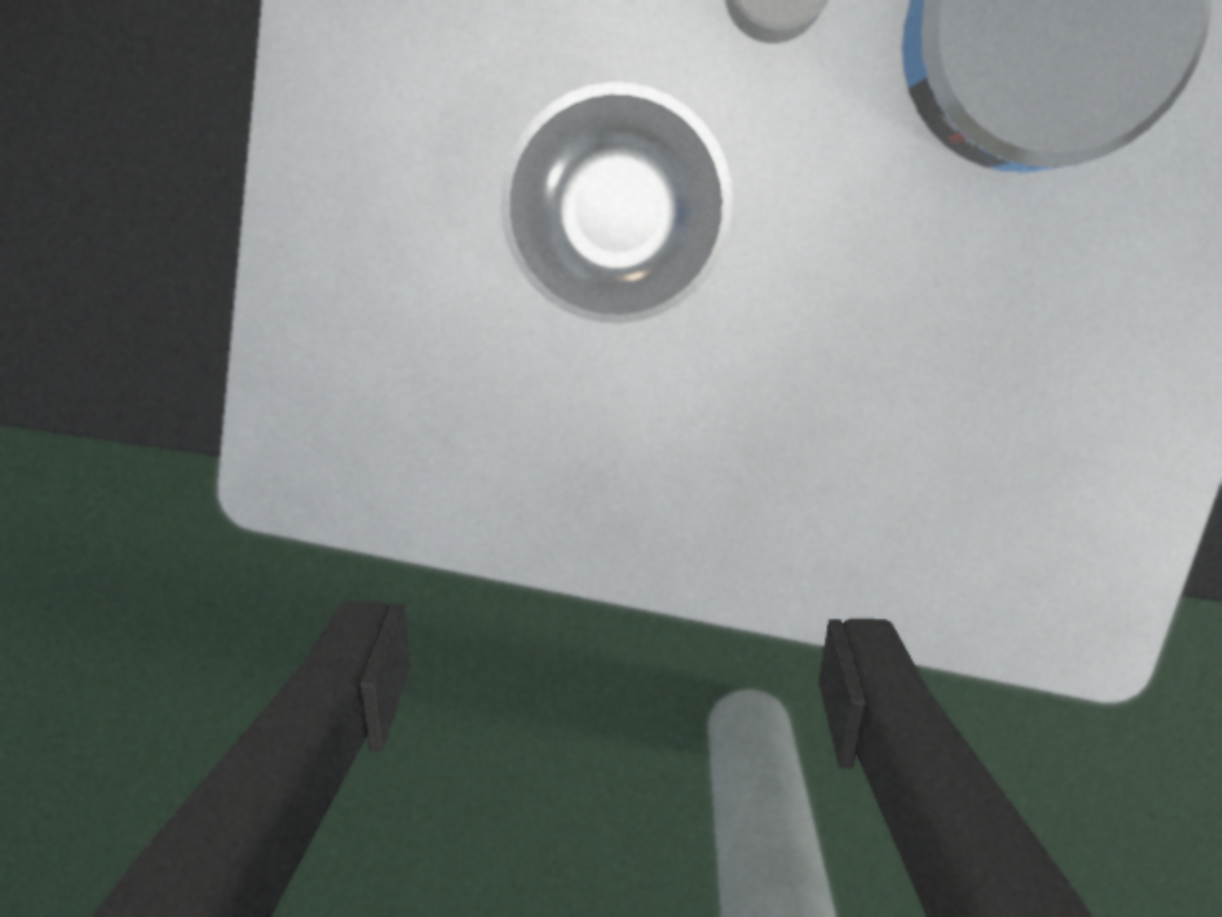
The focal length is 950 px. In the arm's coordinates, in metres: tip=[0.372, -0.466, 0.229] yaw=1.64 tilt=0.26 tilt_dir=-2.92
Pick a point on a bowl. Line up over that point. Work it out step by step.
Bowl: at (615, 203)
Going straight down, the gripper lands at: (647, 420)
Error right in the image ≈ -0.015 m
Error up in the image ≈ 0.078 m
Image right, in the arm's axes = (cos(yaw), sin(yaw)) = (cos(1.64), sin(1.64)) = (-0.069, 0.998)
Image up, in the arm's axes = (-sin(yaw), cos(yaw)) = (-0.998, -0.069)
Move = error right · image right + error up · image up = -0.015 · (-0.069, 0.998) + 0.078 · (-0.998, -0.069) = (-0.077, -0.020) m
Target = tip + move = (0.372, -0.466) + (-0.077, -0.020) = (0.295, -0.486) m
Length of the move = √((-0.077)² + (-0.020)²) = 0.080 m
Lined up already (within 0.02 m)? 0.080 ≥ 0.02, so no
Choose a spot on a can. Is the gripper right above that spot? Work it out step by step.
Can: at (1047, 75)
Going straight down, the gripper lands at: (647, 420)
Error right in the image ≈ 0.117 m
Error up in the image ≈ 0.118 m
Image right, in the arm's axes = (cos(yaw), sin(yaw)) = (cos(1.64), sin(1.64)) = (-0.069, 0.998)
Image up, in the arm's axes = (-sin(yaw), cos(yaw)) = (-0.998, -0.069)
Move = error right · image right + error up · image up = 0.117 · (-0.069, 0.998) + 0.118 · (-0.998, -0.069) = (-0.126, 0.109) m
Target = tip + move = (0.372, -0.466) + (-0.126, 0.109) = (0.246, -0.357) m
Length of the move = √((-0.126)² + 0.109²) = 0.167 m
Lined up (within 0.02 m)? 0.167 ≥ 0.02, so no
